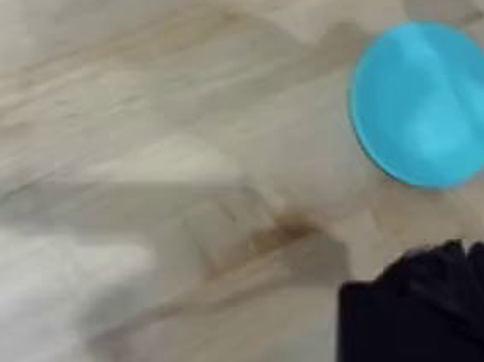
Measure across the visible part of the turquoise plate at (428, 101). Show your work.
True size ≈ 11.3 cm
Edge pixels: (427, 23), (427, 186)
Apparent size = 186 − 23 = 163 px
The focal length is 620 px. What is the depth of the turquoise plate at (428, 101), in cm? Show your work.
Depth = focal length × true size / apparent size = 620 × 11.3 / 163 = 43.0 cm
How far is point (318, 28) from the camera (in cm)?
41.1
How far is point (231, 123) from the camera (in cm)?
38.8
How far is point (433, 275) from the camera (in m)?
0.173
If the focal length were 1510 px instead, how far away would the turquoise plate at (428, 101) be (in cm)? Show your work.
Depth = focal length × true size / apparent size = 1510 × 11.3 / 163 = 104.7 cm
